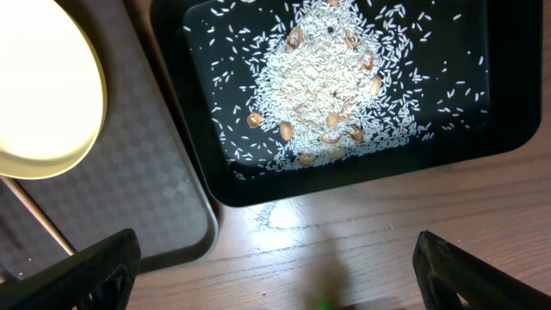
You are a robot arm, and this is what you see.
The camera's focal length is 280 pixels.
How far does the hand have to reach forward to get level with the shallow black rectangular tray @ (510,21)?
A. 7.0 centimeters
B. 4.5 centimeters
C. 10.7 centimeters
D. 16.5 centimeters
D. 16.5 centimeters
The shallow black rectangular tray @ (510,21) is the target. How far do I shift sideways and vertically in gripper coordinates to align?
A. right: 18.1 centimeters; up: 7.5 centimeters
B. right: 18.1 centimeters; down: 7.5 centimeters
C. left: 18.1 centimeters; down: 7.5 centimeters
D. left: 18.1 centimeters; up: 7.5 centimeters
A. right: 18.1 centimeters; up: 7.5 centimeters
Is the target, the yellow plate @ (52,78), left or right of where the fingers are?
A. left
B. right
A. left
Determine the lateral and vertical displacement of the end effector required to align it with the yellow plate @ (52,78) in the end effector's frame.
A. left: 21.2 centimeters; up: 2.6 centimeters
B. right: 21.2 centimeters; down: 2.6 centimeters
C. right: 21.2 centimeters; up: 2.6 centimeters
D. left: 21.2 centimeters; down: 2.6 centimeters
A. left: 21.2 centimeters; up: 2.6 centimeters
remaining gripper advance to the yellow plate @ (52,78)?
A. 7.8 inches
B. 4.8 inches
A. 7.8 inches
